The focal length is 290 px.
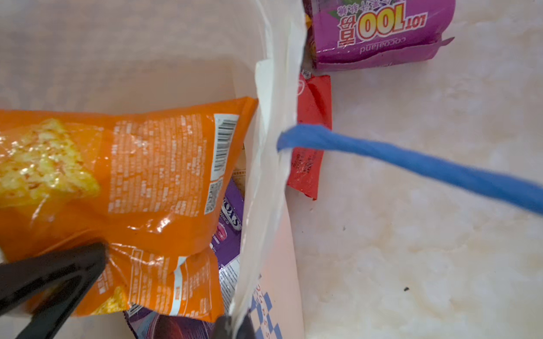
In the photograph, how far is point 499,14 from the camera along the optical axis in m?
0.363

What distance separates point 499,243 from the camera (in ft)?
1.045

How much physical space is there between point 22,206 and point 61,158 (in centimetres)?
2.2

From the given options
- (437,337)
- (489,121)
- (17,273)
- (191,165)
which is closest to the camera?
(17,273)

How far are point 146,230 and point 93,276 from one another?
2.8cm

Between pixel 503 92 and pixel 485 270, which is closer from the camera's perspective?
pixel 485 270

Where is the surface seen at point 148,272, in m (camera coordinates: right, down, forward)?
(-0.062, 0.048, 0.137)

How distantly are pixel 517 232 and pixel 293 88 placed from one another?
0.329m

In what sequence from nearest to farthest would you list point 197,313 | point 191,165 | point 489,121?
point 191,165 < point 197,313 < point 489,121

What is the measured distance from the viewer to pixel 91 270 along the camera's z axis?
0.116 meters

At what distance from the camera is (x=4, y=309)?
0.255 ft

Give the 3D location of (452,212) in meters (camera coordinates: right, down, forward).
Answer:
(0.181, 0.041, 0.329)

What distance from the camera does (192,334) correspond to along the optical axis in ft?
0.847

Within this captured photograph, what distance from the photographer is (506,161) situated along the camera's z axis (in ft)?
1.090

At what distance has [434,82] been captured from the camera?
0.358m

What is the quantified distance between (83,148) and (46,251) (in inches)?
1.68

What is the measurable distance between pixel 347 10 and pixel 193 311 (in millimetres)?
301

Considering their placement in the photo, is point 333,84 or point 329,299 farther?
point 333,84

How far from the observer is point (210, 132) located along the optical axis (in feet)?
0.419

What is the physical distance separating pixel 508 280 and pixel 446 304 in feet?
0.193

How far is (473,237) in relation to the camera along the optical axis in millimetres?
322

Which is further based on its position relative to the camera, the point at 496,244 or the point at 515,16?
the point at 515,16

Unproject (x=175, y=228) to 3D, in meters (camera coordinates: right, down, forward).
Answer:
(-0.046, 0.026, 0.133)
